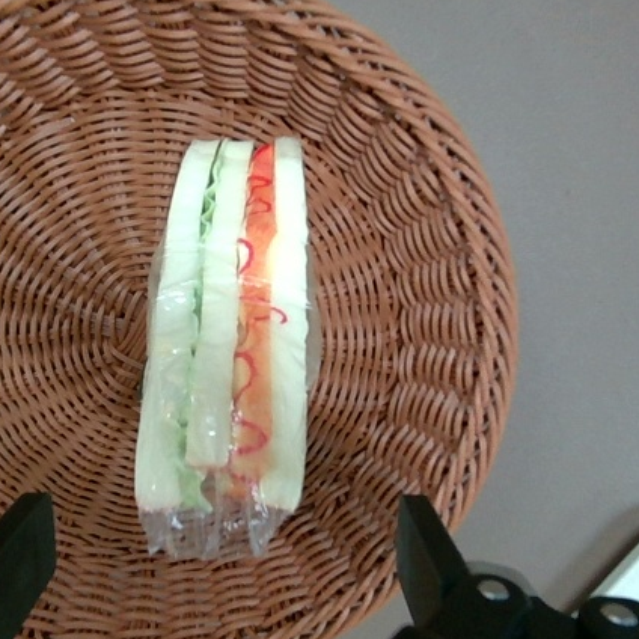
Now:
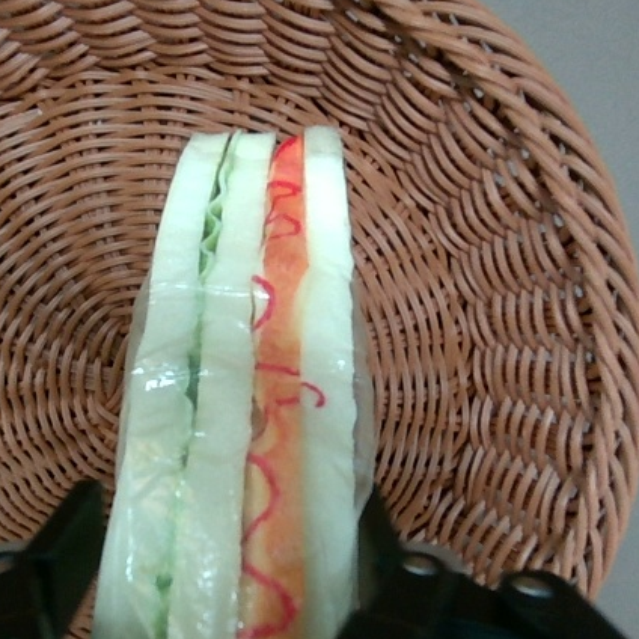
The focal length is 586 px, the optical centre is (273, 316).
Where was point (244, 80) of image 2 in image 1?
[230, 101]
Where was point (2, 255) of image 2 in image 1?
[40, 229]
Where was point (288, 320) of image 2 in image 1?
[263, 267]
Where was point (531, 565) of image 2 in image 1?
[437, 465]
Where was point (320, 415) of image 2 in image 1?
[283, 327]
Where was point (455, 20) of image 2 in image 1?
[381, 67]
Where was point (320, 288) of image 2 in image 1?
[284, 247]
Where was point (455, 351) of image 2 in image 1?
[387, 311]
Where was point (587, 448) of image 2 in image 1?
[475, 374]
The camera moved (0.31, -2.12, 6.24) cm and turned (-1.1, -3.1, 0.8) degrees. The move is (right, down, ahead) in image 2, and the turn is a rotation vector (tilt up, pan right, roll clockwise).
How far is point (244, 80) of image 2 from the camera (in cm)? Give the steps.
In image 1: (230, 101)
Lens distortion: small
Corrected for the turn = (230, 101) rotated by (1.1, 3.1, -0.8) degrees = (258, 89)
Disparity in x = 258 - 244 = 14 px
Pixels from centre = 258 - 273 = -15 px
Depth = (focal length * move right - pixels from centre * move ahead) / disparity = (586 * 0.31 - (-15) * 6.24) / 14 = (181.66 - (-93.6)) / 14 = 275.26 / 14 = 19.7 cm
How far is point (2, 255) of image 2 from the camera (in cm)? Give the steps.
In image 1: (40, 229)
Lens distortion: small
Corrected for the turn = (40, 229) rotated by (1.1, 3.1, -0.8) degrees = (74, 222)
Disparity in x = 74 - 2 = 72 px
Pixels from centre = 74 - 273 = -199 px
Depth = (focal length * move right - pixels from centre * move ahead) / disparity = (586 * 0.31 - (-199) * 6.24) / 72 = (181.66 - (-1241.76)) / 72 = 1423.42 / 72 = 19.8 cm
